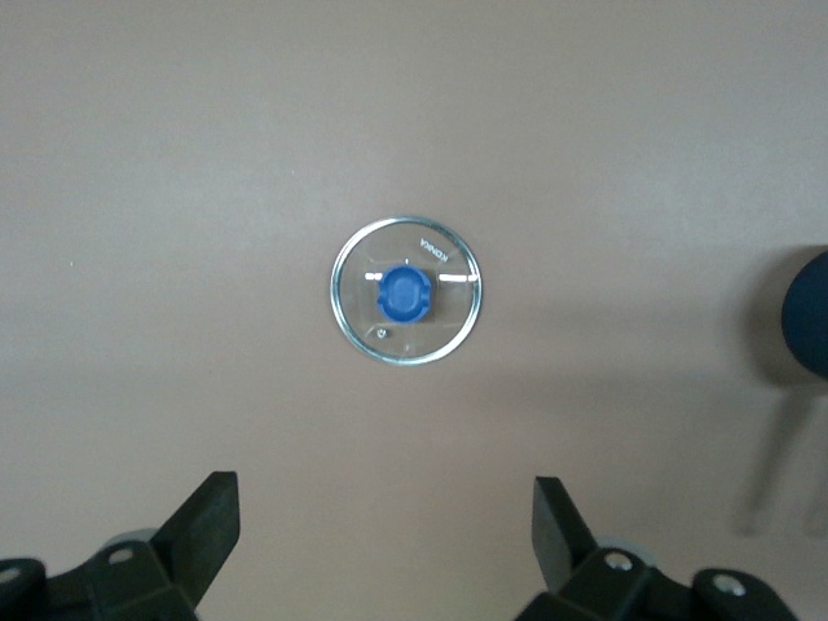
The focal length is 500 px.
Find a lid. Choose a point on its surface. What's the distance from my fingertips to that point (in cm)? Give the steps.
Where the fingertips would meet: at (386, 505), depth ≈ 16.4 cm
Lid: at (440, 329), depth ≈ 58.2 cm
Ahead = object depth - fingertip depth = 58.2 - 16.4 = 41.8 cm
Right of the fingertips ≈ 3.6 cm
Down from the fingertips ≈ -4.7 cm
Distance = √(ahead² + right² + down²) = √(41.8² + 3.6² + (-4.7)²) = 42.2 cm
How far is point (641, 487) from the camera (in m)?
0.596
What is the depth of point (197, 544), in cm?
12.3
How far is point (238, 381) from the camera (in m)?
0.596
